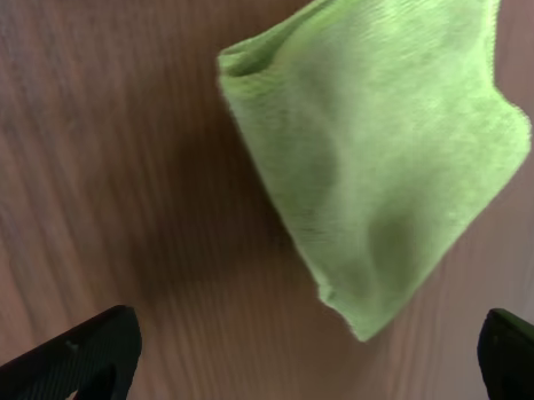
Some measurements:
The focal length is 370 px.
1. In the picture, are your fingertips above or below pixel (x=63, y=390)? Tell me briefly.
In the picture, the fingertips are above pixel (x=63, y=390).
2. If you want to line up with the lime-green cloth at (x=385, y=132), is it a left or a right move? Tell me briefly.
Right.
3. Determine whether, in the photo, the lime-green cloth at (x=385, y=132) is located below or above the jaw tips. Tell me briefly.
In the photo, the lime-green cloth at (x=385, y=132) is above the jaw tips.
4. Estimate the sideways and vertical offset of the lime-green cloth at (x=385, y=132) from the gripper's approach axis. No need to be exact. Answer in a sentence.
It's 1 in to the right and 1 in up.
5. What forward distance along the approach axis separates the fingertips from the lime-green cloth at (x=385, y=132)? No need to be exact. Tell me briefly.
4 in ahead.
